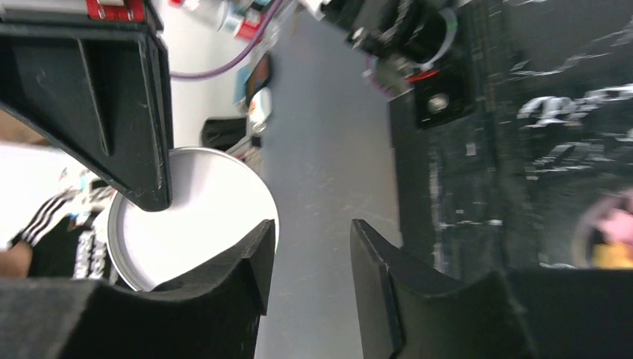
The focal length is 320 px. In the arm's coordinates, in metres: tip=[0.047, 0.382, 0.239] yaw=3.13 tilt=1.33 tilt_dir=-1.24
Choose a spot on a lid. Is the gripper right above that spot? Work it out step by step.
Lid: at (195, 211)
Going straight down, the gripper lands at: (527, 246)
Offset right in the image ≈ -0.050 m
Offset up in the image ≈ 0.009 m
Image right, in the arm's axes = (cos(yaw), sin(yaw)) = (cos(3.13), sin(3.13)) = (-1.000, 0.012)
Image up, in the arm's axes = (-sin(yaw), cos(yaw)) = (-0.012, -1.000)
Move = offset right * image right + offset up * image up = -0.050 * (-1.000, 0.012) + 0.009 * (-0.012, -1.000) = (0.050, -0.010) m
Target = tip + move = (0.047, 0.382) + (0.050, -0.010) = (0.097, 0.372) m
Length of the move = sqrt(0.050^2 + (-0.010)^2) = 0.051 m
Lined up (within 0.02 m)? 0.051 >= 0.02, so no
